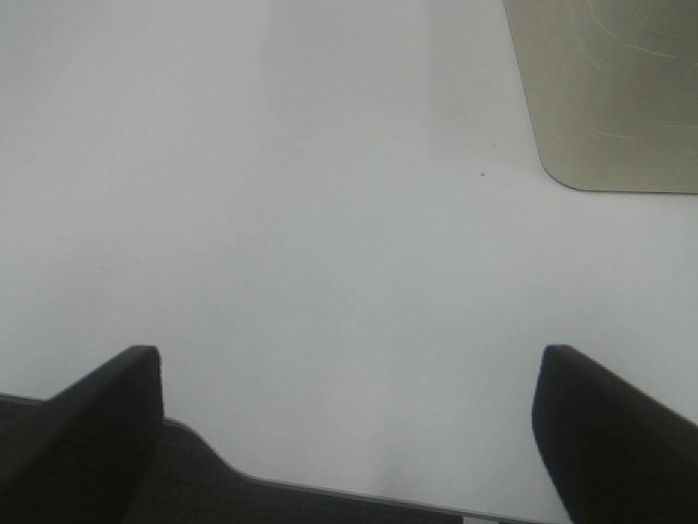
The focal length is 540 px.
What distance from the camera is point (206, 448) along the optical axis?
1.018ft

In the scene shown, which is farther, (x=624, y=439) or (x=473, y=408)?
(x=473, y=408)

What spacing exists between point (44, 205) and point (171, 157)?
9.6 centimetres

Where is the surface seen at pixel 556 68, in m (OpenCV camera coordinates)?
(0.143, -0.120, 0.379)

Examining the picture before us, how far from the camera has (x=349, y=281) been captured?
14.54 inches

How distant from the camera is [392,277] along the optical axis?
1.216 feet

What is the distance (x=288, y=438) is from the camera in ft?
1.029

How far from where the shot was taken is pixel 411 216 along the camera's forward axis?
39.9cm

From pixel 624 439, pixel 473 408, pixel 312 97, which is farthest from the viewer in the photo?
pixel 312 97

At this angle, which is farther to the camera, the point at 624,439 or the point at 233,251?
the point at 233,251

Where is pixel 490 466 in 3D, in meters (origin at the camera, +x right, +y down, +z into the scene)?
(0.079, 0.124, 0.306)

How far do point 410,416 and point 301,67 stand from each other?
316 mm

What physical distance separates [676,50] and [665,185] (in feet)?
0.437

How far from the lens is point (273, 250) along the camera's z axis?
38.2cm

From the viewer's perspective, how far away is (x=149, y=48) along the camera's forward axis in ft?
1.620

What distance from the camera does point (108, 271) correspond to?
0.370m

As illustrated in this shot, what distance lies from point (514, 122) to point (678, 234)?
0.484 ft
